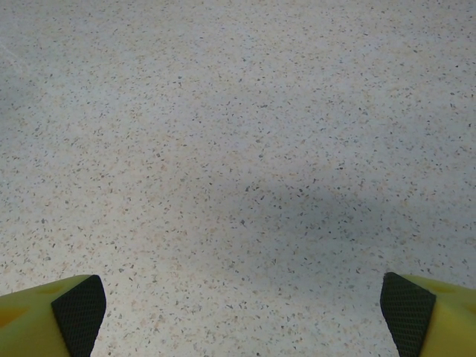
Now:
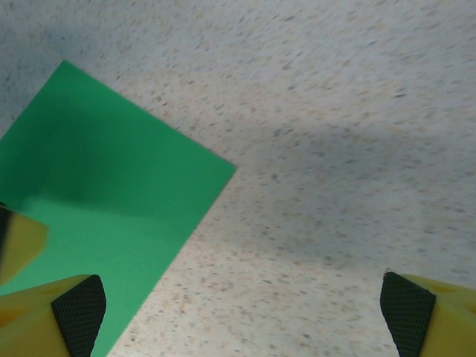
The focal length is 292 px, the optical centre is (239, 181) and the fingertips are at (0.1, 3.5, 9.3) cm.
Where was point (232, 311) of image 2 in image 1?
[198, 330]
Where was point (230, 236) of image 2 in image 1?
[204, 267]
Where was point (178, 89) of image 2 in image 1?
[174, 149]
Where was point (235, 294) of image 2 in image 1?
[203, 316]
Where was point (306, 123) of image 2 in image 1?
[270, 183]
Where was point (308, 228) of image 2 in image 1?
[266, 264]
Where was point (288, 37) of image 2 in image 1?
[263, 119]
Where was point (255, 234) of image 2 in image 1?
[223, 267]
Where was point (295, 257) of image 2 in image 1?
[254, 287]
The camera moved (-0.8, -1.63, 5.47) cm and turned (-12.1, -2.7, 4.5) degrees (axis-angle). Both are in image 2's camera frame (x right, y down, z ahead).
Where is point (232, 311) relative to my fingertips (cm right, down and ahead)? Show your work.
Same point in image 1: (198, 330)
Lens distortion: small
Without the rotation = (198, 330) rotated by (12.1, 2.7, -4.5) degrees = (223, 260)
Shift in y = 260 - 311 = -51 px
Pixels from centre = 260 - 181 = 79 px
Depth = (focal length × move down - pixels from centre × move ahead) / shift = (292 × (-1.63) - 79 × 5.47) / (-51) = (-475.96 - 432.13) / (-51) = -908.09 / (-51) = 17.8 cm
Right of the camera = (x - centre x) × depth / focal length = (232 - 239) × 17.8 / 292 = -0.4 cm
Down from the camera = (y - centre y) × depth / focal length = (311 - 181) × 17.8 / 292 = 7.9 cm
From the fingertips = (right, down, depth) - fingertips = (-0.4, 7.9, 17.8) - (0.1, 3.5, 9.3) = (-0.5, 4.4, 8.5) cm
Between the fingers? no
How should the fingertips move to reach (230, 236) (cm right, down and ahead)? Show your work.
Same point in image 1: (204, 267)
Lens distortion: small
Without the rotation = (204, 267) rotated by (12.1, 2.7, -4.5) degrees = (223, 205)
Shift in y = 205 - 236 = -31 px
Pixels from centre = 205 - 181 = 24 px
Depth = (focal length × move down - pixels from centre × move ahead) / shift = (292 × (-1.63) - 24 × 5.47) / (-31) = (-475.96 - 131.28) / (-31) = -607.24 / (-31) = 19.6 cm
Right of the camera = (x - centre x) × depth / focal length = (230 - 239) × 19.6 / 292 = -0.6 cm
Down from the camera = (y - centre y) × depth / focal length = (236 - 181) × 19.6 / 292 = 3.7 cm
From the fingertips = (right, down, depth) - fingertips = (-0.6, 3.7, 19.6) - (0.1, 3.5, 9.3) = (-0.7, 0.2, 10.3) cm
Between the fingers? no
